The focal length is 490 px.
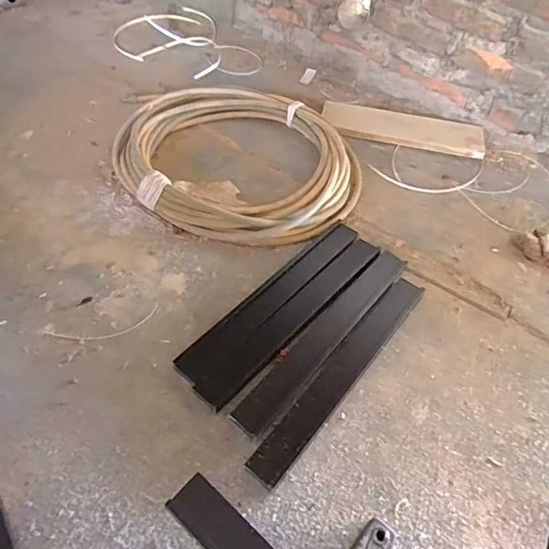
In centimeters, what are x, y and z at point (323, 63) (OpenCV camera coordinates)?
(12.3, -52.9, 121.0)

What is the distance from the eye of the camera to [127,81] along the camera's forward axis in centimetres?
106.8

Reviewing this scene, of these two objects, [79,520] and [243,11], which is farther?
[243,11]

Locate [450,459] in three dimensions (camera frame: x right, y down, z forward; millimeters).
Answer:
(223, 235, 638)

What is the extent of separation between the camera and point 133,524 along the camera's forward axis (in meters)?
0.566

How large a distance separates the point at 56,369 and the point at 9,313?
0.122m

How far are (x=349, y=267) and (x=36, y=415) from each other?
0.491 meters

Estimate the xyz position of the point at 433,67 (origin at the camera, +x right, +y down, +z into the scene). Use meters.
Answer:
(0.352, -0.458, 1.066)

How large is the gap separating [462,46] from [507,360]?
0.671 metres

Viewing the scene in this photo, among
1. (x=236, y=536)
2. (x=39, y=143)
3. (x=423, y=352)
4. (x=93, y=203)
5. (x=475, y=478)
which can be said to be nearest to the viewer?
(x=236, y=536)

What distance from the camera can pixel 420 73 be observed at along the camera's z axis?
1.088 m

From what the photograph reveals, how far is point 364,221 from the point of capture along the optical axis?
0.891 meters

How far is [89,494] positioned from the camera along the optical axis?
0.580 meters

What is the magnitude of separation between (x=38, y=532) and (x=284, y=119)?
816 mm

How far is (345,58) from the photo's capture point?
1166 mm

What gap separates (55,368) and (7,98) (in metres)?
0.662

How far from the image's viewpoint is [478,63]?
101.7cm

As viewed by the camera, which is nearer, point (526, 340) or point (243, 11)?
point (526, 340)

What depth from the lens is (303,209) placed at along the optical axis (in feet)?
2.784

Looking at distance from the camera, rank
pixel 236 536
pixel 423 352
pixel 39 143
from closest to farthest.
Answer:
1. pixel 236 536
2. pixel 423 352
3. pixel 39 143

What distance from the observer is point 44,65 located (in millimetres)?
1093

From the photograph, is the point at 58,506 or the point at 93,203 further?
the point at 93,203

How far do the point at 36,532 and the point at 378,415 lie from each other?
0.422 m
